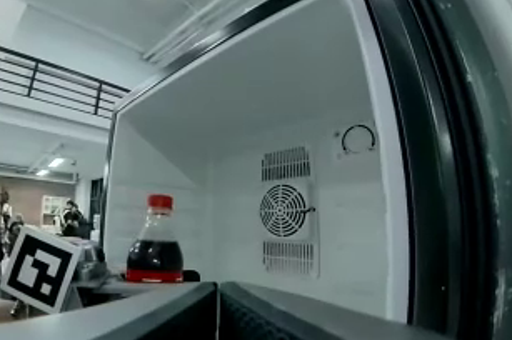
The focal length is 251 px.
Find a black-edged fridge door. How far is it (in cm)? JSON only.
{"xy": [439, 125], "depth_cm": 7.6}
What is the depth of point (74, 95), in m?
4.03
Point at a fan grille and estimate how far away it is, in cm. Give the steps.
Pixel: (285, 210)
Endpoints: (271, 234), (294, 187)
Size in pixels = √((294 − 271)² + (234 − 187)²) = 52 px
Actual size ≈ 8.4 cm
Distance = focal length × actual size / size in pixels = 251 × 8.4 / 52 = 40.5 cm
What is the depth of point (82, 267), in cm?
21.5
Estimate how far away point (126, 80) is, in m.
4.82
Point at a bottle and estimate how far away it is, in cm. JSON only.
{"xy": [154, 247], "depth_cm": 24.8}
